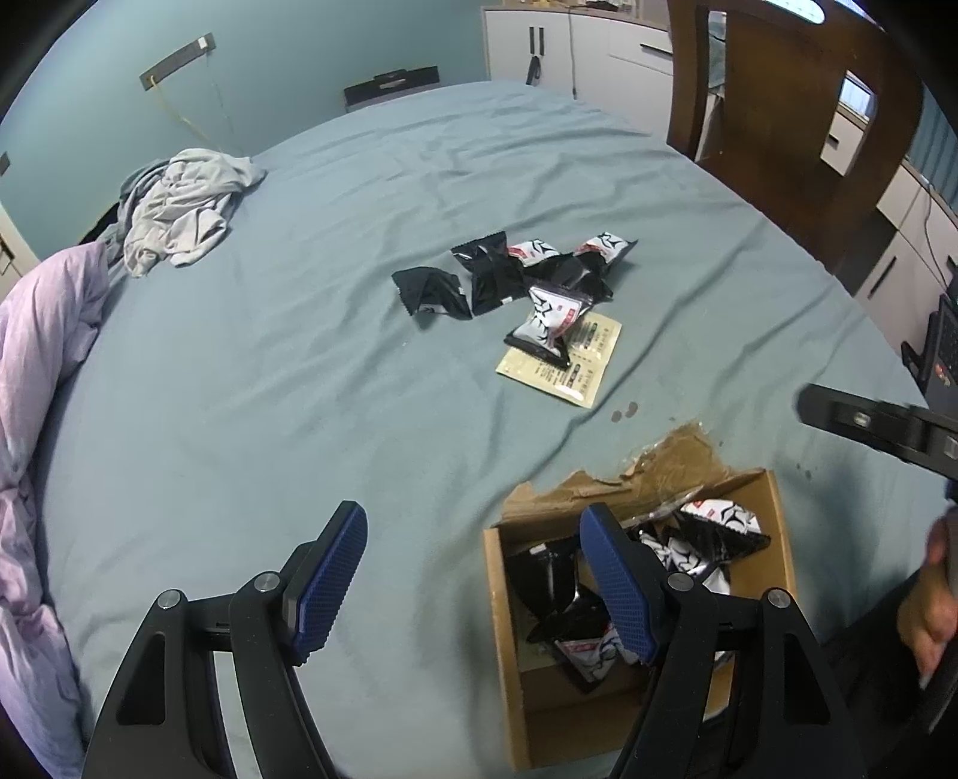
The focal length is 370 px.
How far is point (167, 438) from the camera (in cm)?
27.1
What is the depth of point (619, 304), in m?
0.303
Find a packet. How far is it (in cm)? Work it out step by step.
Location: (434, 290)
Opposite edges: (398, 289), (464, 294)
Size in pixels = √((464 − 398)² + (294 − 289)²) = 66 px
Actual size ≈ 5.6 cm
Depth = focal length × actual size ÷ size in pixels = 370 × 5.6 ÷ 66 = 31.4 cm
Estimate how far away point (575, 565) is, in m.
0.191
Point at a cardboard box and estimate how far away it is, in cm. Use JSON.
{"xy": [530, 518], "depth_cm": 16.1}
